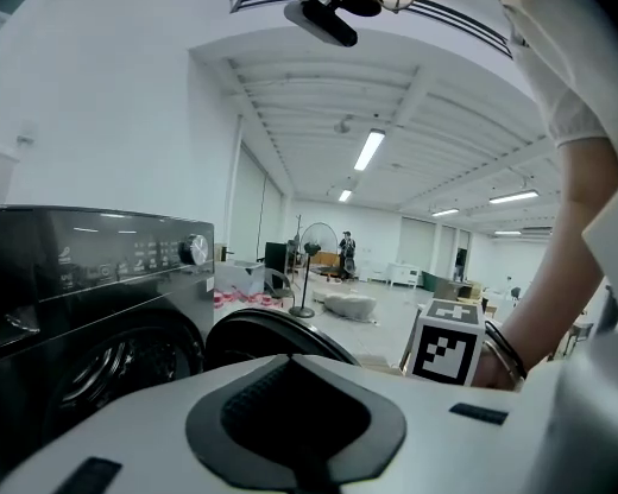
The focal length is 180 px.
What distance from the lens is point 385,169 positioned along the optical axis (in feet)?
12.535

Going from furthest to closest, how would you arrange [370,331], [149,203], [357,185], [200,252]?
[357,185] → [370,331] → [149,203] → [200,252]

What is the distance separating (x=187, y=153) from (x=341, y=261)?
483.2 centimetres

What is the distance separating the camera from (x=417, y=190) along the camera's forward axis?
4.637 meters

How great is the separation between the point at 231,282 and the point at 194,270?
143.9cm

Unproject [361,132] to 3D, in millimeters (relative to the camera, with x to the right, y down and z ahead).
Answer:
(868, -1835, 2644)

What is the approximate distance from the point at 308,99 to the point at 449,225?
6465mm

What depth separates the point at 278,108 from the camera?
225.8 cm

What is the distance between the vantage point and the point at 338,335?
2.207m

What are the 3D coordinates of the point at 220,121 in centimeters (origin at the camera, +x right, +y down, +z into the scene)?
(-96.3, -146.8, 171.1)

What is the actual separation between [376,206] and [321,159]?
2791 millimetres

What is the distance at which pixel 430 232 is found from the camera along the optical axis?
19.104 ft

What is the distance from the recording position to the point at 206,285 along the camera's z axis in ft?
1.354

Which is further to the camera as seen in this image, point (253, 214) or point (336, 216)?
point (336, 216)

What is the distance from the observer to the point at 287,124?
8.646 feet

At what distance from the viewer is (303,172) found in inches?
184.39

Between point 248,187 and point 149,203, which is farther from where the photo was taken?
point 248,187

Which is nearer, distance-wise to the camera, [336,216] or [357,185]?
[357,185]

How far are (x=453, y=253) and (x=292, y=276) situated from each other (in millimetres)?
5868

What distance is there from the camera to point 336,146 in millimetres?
3225

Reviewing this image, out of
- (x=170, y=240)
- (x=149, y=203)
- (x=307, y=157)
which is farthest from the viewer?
(x=307, y=157)

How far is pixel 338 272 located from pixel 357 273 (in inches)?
26.88

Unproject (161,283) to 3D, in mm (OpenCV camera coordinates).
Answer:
(-268, 62, 258)
